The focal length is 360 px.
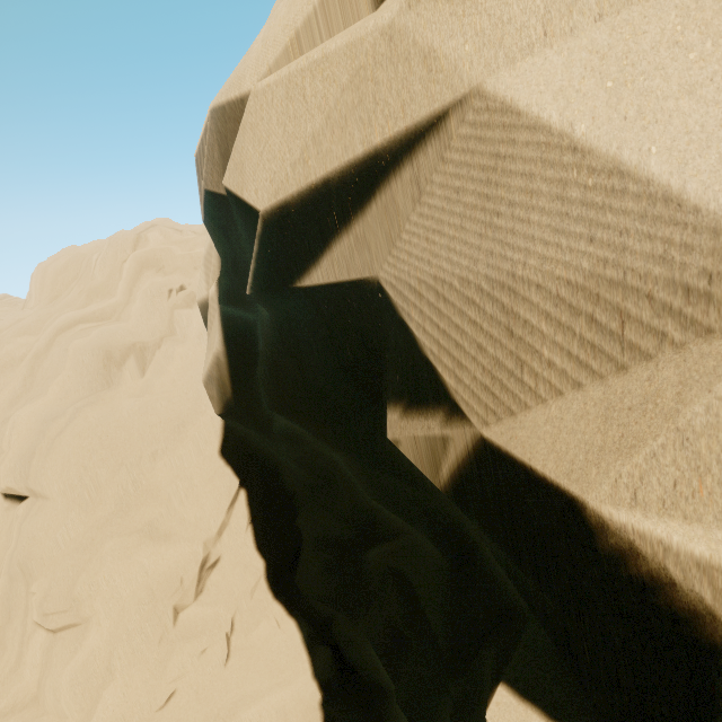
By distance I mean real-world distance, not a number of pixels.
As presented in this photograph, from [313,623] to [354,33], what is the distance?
11697 millimetres

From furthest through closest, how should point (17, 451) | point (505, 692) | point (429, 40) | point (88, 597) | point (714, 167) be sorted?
point (17, 451) > point (88, 597) > point (505, 692) > point (429, 40) > point (714, 167)

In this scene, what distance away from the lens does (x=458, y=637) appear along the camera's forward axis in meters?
2.71

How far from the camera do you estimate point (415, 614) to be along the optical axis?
12.4 ft

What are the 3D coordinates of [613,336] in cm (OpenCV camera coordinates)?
(65, -6, 94)

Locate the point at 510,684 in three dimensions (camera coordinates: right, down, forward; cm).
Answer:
(67, 145, 162)

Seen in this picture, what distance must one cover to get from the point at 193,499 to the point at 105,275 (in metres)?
7.91

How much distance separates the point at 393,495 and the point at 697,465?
8.82 ft

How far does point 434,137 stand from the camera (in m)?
1.30

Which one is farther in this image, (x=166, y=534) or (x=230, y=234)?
(x=166, y=534)

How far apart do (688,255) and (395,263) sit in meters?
0.99

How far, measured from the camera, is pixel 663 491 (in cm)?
84

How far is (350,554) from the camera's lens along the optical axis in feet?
20.9

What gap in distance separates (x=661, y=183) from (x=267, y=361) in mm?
2827

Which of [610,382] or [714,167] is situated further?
[610,382]

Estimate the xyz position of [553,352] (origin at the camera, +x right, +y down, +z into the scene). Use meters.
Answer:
(0.57, -0.03, 1.07)

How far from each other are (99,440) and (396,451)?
8579 millimetres

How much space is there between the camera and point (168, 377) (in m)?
9.69

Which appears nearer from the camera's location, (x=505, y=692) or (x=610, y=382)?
(x=610, y=382)

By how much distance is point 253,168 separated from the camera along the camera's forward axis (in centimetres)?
197

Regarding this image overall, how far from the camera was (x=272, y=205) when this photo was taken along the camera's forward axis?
188 centimetres

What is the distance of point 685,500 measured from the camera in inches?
32.0

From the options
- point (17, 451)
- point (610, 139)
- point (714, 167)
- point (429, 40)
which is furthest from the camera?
point (17, 451)
